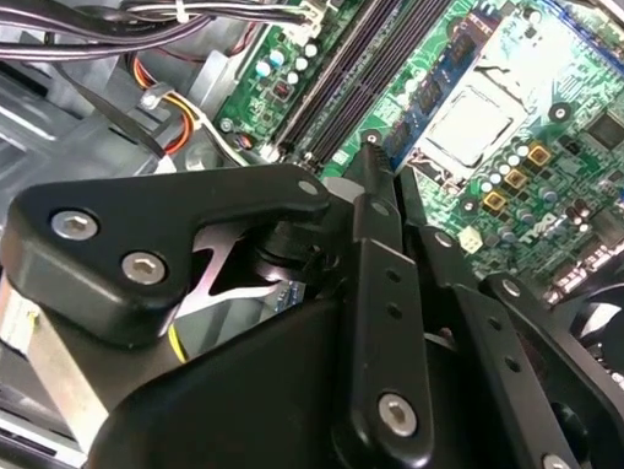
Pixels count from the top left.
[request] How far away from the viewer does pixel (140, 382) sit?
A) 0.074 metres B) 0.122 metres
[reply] A)
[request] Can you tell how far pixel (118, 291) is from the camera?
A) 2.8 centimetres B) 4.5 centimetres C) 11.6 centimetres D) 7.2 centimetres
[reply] D)
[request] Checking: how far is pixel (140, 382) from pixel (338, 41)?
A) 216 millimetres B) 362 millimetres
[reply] A)
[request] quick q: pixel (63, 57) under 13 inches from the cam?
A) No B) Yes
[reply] B)
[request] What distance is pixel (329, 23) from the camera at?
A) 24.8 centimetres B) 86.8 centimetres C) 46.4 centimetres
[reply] A)
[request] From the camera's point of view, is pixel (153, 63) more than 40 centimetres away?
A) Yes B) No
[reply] B)
